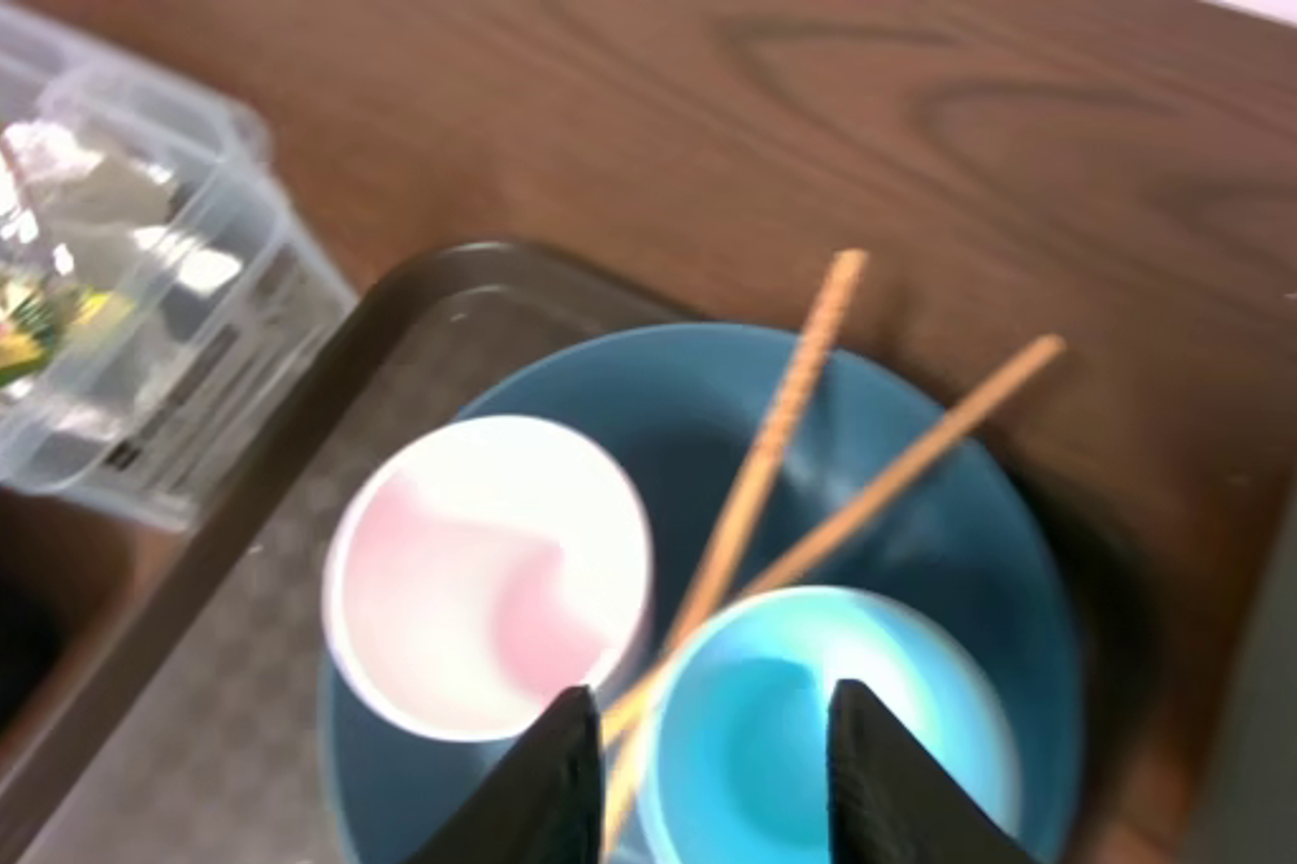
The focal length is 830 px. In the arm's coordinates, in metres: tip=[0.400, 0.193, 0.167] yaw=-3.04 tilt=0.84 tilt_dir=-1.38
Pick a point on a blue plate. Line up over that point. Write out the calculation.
Blue plate: at (629, 381)
Where the gripper would land: (745, 787)
Gap right in the picture ≈ -0.035 m
Gap up in the picture ≈ 0.120 m
Picture right, in the arm's axes = (cos(yaw), sin(yaw)) = (cos(-3.04), sin(-3.04)) = (-0.995, -0.101)
Picture up, in the arm's axes = (-sin(yaw), cos(yaw)) = (0.101, -0.995)
Move = gap right × picture right + gap up × picture up = -0.035 × (-0.995, -0.101) + 0.120 × (0.101, -0.995) = (0.047, -0.116) m
Goal = tip + move = (0.400, 0.193) + (0.047, -0.116) = (0.447, 0.077) m
Distance to move = √(0.047² + (-0.116)²) = 0.125 m
Lined up to begin with (within 0.02 m)? 0.125 ≥ 0.02, so no
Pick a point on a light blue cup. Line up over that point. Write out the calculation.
Light blue cup: at (740, 698)
Where the gripper would land: (745, 787)
Gap right in the picture ≈ -0.001 m
Gap up in the picture ≈ 0.024 m
Picture right, in the arm's axes = (cos(yaw), sin(yaw)) = (cos(-3.04), sin(-3.04)) = (-0.995, -0.101)
Picture up, in the arm's axes = (-sin(yaw), cos(yaw)) = (0.101, -0.995)
Move = gap right × picture right + gap up × picture up = -0.001 × (-0.995, -0.101) + 0.024 × (0.101, -0.995) = (0.003, -0.024) m
Goal = tip + move = (0.400, 0.193) + (0.003, -0.024) = (0.403, 0.169) m
Distance to move = √(0.003² + (-0.024)²) = 0.024 m
Lined up to begin with (within 0.02 m)? 0.024 ≥ 0.02, so no
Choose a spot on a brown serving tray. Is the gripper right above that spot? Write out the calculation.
Brown serving tray: at (274, 482)
Where the gripper would land: (745, 787)
Gap right in the picture ≈ -0.171 m
Gap up in the picture ≈ 0.101 m
Picture right, in the arm's axes = (cos(yaw), sin(yaw)) = (cos(-3.04), sin(-3.04)) = (-0.995, -0.101)
Picture up, in the arm's axes = (-sin(yaw), cos(yaw)) = (0.101, -0.995)
Move = gap right × picture right + gap up × picture up = -0.171 × (-0.995, -0.101) + 0.101 × (0.101, -0.995) = (0.180, -0.083) m
Goal = tip + move = (0.400, 0.193) + (0.180, -0.083) = (0.580, 0.110) m
Distance to move = √(0.180² + (-0.083)²) = 0.198 m
Lined up (within 0.02 m)? 0.198 ≥ 0.02, so no
